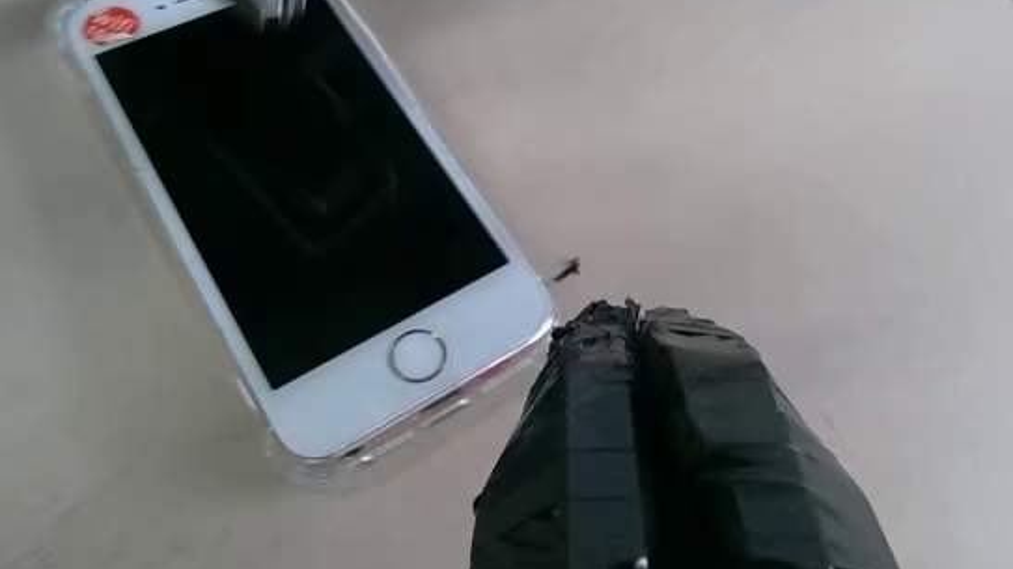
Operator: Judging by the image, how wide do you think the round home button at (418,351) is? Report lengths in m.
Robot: 0.011 m.
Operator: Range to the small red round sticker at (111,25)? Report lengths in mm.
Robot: 161 mm.
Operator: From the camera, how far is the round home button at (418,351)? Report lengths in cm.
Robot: 14.4 cm.
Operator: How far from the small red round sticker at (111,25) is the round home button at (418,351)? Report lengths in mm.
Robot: 102 mm.
